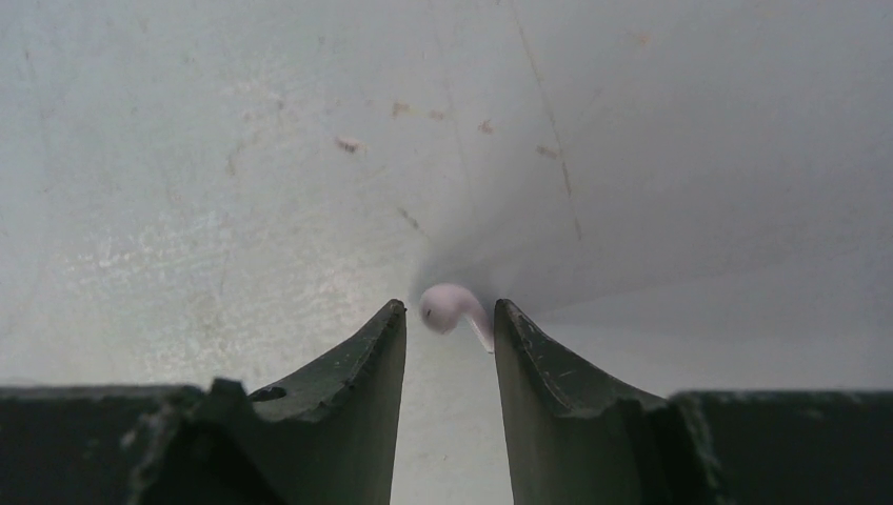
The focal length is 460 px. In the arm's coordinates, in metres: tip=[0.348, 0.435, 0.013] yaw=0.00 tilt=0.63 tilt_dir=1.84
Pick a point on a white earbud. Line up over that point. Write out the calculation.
White earbud: at (451, 302)
Spot straight below the gripper: (448, 306)
Error right in the image ~ 0.001 m
Error up in the image ~ 0.002 m
Image right, in the arm's axes = (cos(yaw), sin(yaw)) = (cos(0.00), sin(0.00)) = (1.000, 0.000)
Image up, in the arm's axes = (-sin(yaw), cos(yaw)) = (0.000, 1.000)
Move = error right * image right + error up * image up = 0.001 * (1.000, 0.000) + 0.002 * (0.000, 1.000) = (0.001, 0.002) m
Goal = tip + move = (0.348, 0.435) + (0.001, 0.002) = (0.349, 0.437) m
Distance to move = sqrt(0.001**2 + 0.002**2) = 0.002 m
Lined up before the move (within 0.02 m)? 0.002 < 0.02, so yes
